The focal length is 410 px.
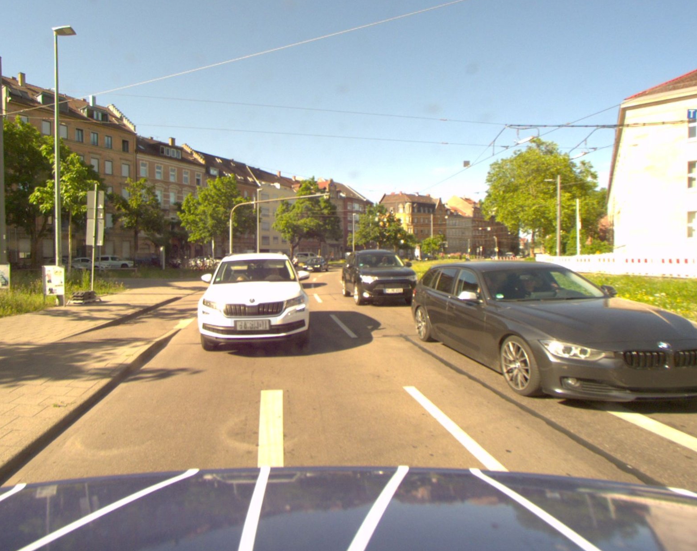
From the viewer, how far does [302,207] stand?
185 ft

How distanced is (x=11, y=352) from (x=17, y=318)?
13.4 ft

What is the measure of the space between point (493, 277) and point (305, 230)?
171ft

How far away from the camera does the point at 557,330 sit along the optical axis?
477 cm

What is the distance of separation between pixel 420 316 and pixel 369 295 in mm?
4425

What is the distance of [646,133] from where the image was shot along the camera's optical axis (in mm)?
34802

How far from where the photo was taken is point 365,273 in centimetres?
1277

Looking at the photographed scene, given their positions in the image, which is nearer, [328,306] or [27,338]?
[27,338]

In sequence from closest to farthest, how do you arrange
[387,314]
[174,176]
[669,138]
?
[387,314] < [669,138] < [174,176]

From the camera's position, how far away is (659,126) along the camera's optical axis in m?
34.4

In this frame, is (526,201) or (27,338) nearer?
(27,338)

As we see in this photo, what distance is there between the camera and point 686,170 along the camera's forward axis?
3398cm

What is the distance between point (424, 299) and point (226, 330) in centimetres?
353

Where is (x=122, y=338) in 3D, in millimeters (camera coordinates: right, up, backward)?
(-4800, -1359, -7904)

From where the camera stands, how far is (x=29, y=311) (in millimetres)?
9645

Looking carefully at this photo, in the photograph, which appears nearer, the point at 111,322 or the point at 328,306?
the point at 111,322

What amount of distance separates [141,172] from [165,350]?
53526mm

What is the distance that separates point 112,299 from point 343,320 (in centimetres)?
937

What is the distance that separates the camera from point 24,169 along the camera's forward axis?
1193 inches

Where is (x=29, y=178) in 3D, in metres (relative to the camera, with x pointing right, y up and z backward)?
(-22.55, 6.85, -24.75)

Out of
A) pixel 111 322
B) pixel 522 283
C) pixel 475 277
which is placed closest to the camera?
pixel 522 283

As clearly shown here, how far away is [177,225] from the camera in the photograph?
5776 centimetres

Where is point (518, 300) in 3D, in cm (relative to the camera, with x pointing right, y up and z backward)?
(242, -37, -674)
